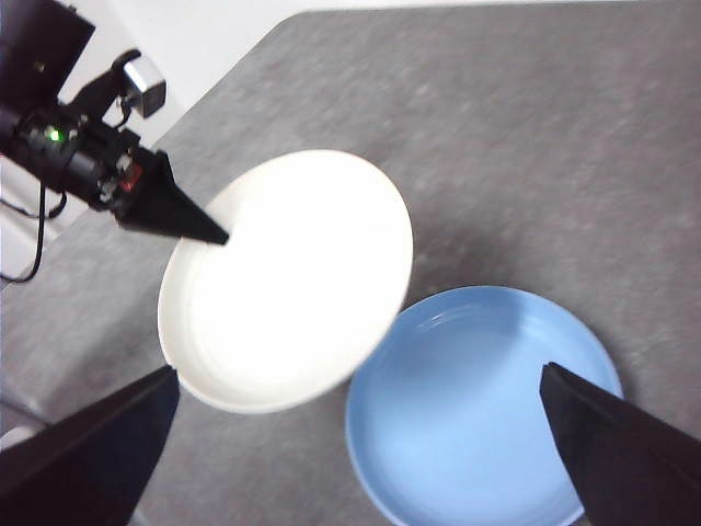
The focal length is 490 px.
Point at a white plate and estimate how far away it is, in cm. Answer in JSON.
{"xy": [287, 281], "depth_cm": 36.6}
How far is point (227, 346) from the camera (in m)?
0.354
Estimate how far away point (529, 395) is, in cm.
37.0
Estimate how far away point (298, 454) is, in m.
0.410
